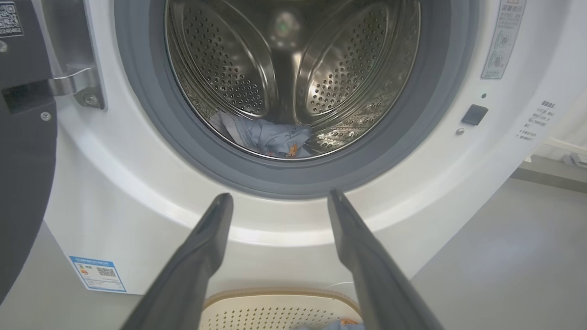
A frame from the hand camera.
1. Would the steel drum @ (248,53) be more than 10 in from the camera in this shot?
Yes
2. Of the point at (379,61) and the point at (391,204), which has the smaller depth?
The point at (391,204)
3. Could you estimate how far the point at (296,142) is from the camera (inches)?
16.8 in
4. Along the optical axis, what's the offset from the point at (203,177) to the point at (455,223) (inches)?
2.6 in
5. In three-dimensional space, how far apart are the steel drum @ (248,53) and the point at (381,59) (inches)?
11.5 in
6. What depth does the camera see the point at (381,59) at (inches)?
20.9 in
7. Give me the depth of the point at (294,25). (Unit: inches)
18.9 in
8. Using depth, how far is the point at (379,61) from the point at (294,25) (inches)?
8.0 in
